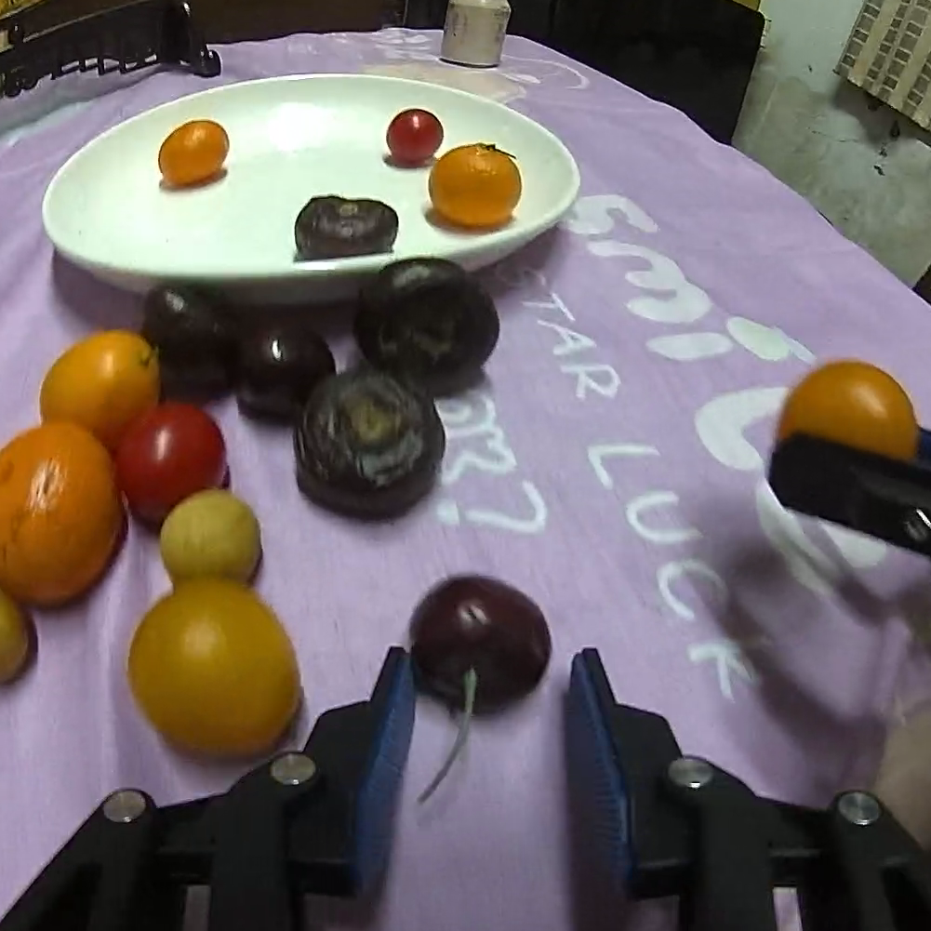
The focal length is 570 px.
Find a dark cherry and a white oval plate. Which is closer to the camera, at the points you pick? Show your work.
Dark cherry: pixel (481, 639), depth ~ 11.1 cm
White oval plate: pixel (118, 235), depth ~ 18.9 cm
Depths: 11.1 < 18.9
Closer: dark cherry
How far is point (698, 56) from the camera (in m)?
1.052
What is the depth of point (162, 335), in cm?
13.8
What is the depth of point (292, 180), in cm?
23.7
